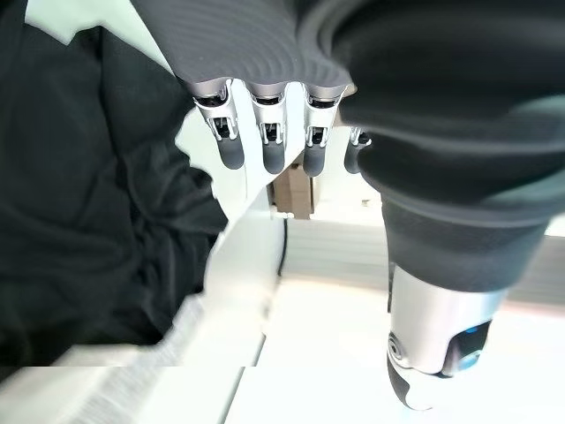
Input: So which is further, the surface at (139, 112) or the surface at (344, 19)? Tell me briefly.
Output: The surface at (139, 112) is farther.
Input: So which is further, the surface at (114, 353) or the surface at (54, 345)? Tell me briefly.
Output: The surface at (114, 353) is farther.
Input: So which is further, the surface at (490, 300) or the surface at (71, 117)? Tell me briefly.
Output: The surface at (71, 117) is farther.
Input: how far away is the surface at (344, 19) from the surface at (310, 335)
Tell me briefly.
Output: roughly 90.8 inches
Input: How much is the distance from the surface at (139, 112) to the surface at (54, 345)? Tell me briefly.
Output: Estimated: 9.2 inches.
